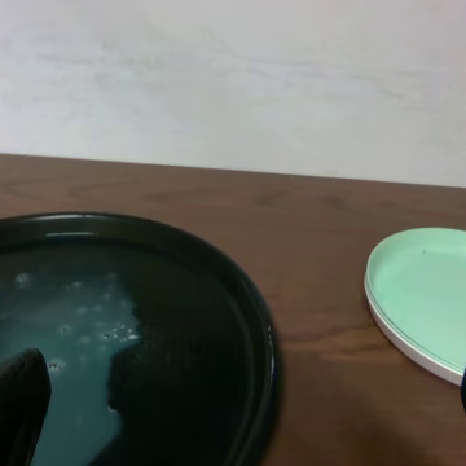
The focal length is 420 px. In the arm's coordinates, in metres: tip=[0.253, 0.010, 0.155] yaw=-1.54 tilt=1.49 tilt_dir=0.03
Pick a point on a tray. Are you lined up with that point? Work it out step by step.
Tray: pixel (241, 322)
Spot straight below the gripper: below the picture
Gap right in the picture ≈ -0.003 m
Gap up in the picture ≈ 0.199 m
Picture right, in the arm's axes = (cos(yaw), sin(yaw)) = (cos(-1.54), sin(-1.54)) = (0.031, -1.000)
Picture up, in the arm's axes = (-sin(yaw), cos(yaw)) = (1.000, 0.031)
Move = gap right · picture right + gap up · picture up = -0.003 · (0.031, -1.000) + 0.199 · (1.000, 0.031) = (0.199, 0.009) m
New position = tip + move = (0.253, 0.010) + (0.199, 0.009) = (0.452, 0.019) m
Distance to move = √(0.199² + 0.009²) = 0.199 m
Lined up (within 0.02 m)? 0.199 ≥ 0.02, so no
